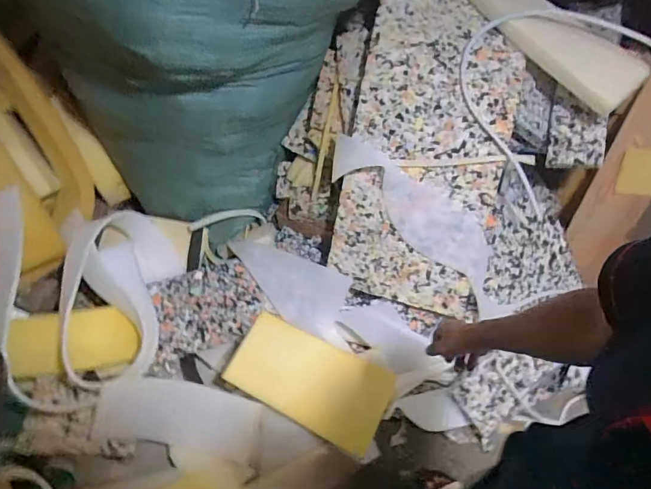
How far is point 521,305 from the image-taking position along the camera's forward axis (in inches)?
53.51

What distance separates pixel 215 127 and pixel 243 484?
3.205ft

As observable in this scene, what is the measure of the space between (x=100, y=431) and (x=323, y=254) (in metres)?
0.834

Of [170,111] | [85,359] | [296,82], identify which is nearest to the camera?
[170,111]

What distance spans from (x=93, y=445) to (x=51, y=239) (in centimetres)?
63.1

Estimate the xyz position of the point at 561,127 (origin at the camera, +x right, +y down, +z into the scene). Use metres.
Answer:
(0.680, -0.336, 1.186)

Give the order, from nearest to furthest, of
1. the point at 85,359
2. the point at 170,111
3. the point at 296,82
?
the point at 170,111 < the point at 296,82 < the point at 85,359

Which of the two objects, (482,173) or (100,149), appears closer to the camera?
(482,173)

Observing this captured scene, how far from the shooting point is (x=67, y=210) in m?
1.403

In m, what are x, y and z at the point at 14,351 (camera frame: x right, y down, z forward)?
(-0.849, 0.291, 1.197)

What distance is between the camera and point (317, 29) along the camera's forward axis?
0.993 m

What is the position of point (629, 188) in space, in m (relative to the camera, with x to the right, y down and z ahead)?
(0.945, -0.174, 1.287)

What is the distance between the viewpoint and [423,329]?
4.335 feet

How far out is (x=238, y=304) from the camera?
4.434 feet

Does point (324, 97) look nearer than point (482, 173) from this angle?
No

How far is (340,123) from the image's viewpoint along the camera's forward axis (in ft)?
4.196

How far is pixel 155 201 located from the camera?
1.389 m

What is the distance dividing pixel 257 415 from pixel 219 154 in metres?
0.765

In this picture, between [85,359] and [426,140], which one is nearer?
[426,140]

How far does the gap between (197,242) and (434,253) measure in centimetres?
82.1

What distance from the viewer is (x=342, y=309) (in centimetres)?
133.9

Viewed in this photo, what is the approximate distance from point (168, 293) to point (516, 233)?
1.123m

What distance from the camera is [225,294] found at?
136.9cm
